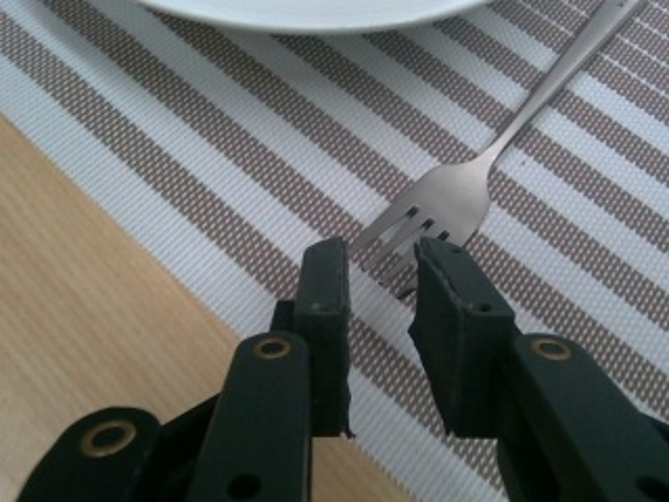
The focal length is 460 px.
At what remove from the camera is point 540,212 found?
0.471 ft

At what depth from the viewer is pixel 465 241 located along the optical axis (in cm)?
12.9

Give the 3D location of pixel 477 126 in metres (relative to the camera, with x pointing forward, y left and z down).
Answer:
(0.153, -0.049, -0.042)

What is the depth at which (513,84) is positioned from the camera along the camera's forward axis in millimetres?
160

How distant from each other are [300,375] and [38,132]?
13.1 cm

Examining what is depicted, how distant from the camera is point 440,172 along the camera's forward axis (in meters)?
0.139

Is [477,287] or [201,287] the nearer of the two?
[477,287]

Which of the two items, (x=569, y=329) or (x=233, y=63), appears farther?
(x=233, y=63)

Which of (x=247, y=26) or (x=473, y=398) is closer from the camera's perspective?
(x=473, y=398)

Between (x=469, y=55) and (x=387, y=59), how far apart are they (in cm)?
3.0

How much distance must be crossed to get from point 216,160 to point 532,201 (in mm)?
101

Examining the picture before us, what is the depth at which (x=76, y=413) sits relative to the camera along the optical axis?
118mm

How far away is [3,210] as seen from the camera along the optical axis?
0.135 metres

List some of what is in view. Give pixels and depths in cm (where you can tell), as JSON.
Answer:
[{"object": "placemat", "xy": [634, 275], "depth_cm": 13.8}, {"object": "plate", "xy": [318, 11]}, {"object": "fork", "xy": [486, 170], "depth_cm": 14.3}]

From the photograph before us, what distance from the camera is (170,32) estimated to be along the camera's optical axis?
0.159m

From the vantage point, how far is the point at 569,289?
0.444 feet

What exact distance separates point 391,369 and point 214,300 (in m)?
0.053

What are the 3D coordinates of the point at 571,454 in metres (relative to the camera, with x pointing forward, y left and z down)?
(0.049, -0.026, 0.023)
